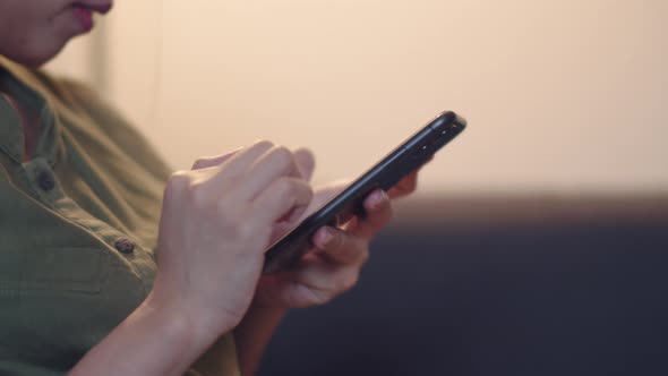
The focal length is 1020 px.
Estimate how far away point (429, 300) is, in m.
0.82
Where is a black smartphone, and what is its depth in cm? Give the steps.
Pixel: (362, 188)
Opposite edges: (263, 270), (462, 118)
Span in pixels = sqrt((462 - 263)^2 + (270 - 118)^2) = 250 px
Real span ≈ 14.6 cm
Depth = focal length * real span / span in pixels = 1020 * 14.6 / 250 = 59.6 cm
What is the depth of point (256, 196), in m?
0.56
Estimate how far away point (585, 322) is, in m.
0.80
